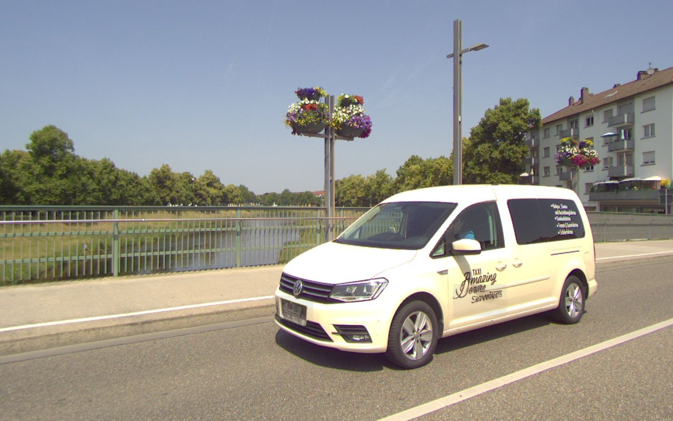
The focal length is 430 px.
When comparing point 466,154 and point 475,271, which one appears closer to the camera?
point 475,271

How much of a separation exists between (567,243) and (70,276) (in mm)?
8183

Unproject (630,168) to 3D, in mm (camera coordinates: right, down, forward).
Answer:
(33346, -4682, 50665)

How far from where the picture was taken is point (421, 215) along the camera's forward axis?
6484mm

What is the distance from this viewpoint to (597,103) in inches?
2197

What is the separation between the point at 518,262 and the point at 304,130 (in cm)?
635

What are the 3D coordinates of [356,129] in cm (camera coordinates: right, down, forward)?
(49, -198, 1092)

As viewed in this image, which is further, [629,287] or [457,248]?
[629,287]

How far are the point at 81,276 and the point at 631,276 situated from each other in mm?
11375

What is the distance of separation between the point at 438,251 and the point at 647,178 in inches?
2165

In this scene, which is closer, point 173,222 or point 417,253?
point 417,253

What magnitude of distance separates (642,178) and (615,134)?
666 centimetres

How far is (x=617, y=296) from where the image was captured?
7562mm

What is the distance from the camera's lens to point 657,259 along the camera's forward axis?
13.4 m

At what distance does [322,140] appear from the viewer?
10758 millimetres

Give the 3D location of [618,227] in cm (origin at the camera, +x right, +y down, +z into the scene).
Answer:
(1317, 73, 2090)

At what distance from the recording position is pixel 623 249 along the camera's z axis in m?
14.7

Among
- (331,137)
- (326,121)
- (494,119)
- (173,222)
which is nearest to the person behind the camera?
(173,222)

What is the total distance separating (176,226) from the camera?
8.52m

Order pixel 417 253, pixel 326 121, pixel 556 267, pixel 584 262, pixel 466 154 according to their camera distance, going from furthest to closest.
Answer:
pixel 466 154 > pixel 326 121 > pixel 584 262 > pixel 556 267 > pixel 417 253

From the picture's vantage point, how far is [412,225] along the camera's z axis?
5394 mm

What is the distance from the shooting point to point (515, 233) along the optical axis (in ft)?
17.0

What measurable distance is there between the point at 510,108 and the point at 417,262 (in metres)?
66.4
